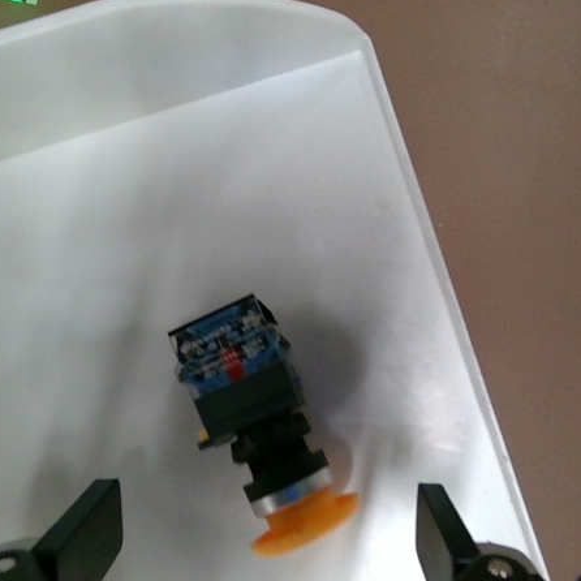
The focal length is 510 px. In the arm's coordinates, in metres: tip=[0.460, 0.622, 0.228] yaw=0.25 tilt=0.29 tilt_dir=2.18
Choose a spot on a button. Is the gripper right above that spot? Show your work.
Button: at (254, 412)
Where the gripper would land: (273, 495)
Offset right in the image ≈ -0.004 m
Offset up in the image ≈ 0.027 m
Image right, in the arm's axes = (cos(yaw), sin(yaw)) = (cos(0.25), sin(0.25)) = (0.969, 0.247)
Image up, in the arm's axes = (-sin(yaw), cos(yaw)) = (-0.247, 0.969)
Move = offset right × image right + offset up × image up = -0.004 × (0.969, 0.247) + 0.027 × (-0.247, 0.969) = (-0.011, 0.025) m
New position = tip + move = (0.460, 0.622) + (-0.011, 0.025) = (0.449, 0.647) m
Length of the move = √((-0.011)² + 0.025²) = 0.027 m
Lined up (within 0.02 m)? 0.027 ≥ 0.02, so no
